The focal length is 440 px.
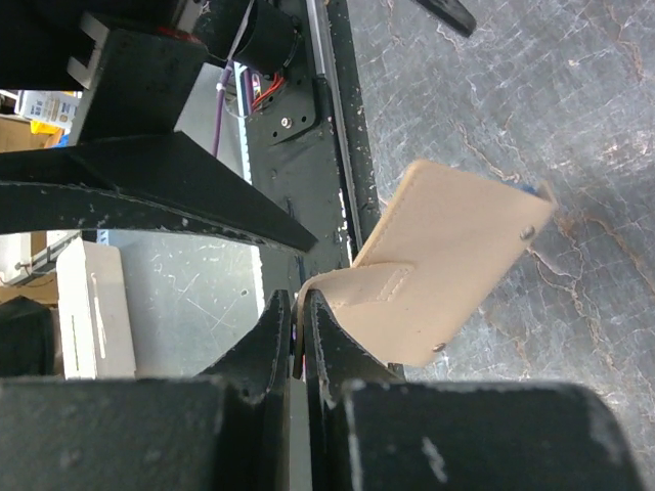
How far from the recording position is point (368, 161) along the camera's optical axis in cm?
39.7

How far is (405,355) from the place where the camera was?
0.749 ft

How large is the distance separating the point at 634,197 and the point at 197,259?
439 millimetres

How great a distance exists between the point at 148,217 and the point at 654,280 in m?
0.28

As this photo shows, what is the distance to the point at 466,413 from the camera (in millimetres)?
32

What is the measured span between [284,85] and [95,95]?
1.103ft

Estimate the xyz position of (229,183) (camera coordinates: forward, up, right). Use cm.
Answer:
(17.2, 2.4, -3.9)

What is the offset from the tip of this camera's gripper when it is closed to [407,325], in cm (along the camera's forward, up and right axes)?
(5.9, -2.0, 4.6)

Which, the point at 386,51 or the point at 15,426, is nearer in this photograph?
the point at 15,426

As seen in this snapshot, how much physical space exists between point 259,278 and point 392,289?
0.30 metres

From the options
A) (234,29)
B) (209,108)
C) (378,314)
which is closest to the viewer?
(378,314)

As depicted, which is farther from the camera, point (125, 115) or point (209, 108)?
point (209, 108)

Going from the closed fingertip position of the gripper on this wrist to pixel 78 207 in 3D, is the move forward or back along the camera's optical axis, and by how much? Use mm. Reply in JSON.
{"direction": "back", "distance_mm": 22}

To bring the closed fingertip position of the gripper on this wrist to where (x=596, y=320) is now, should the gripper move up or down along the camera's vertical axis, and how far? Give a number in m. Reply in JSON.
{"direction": "down", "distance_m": 0.029}

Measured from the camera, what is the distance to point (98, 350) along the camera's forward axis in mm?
583

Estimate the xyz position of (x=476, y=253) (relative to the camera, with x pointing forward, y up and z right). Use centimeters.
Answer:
(19.2, -0.3, 6.3)

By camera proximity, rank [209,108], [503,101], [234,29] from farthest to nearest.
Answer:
[209,108]
[234,29]
[503,101]

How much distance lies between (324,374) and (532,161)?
0.928 feet

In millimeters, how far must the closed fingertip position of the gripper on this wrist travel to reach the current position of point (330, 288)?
12

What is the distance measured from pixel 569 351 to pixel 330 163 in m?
0.25

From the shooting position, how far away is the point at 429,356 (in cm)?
23.8

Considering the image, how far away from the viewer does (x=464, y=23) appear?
0.425 ft

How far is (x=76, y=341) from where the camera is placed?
61.6 centimetres

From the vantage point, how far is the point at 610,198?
0.918ft

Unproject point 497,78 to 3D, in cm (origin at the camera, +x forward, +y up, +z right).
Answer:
(32.7, 12.2, 12.3)

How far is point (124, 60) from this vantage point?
0.14 metres
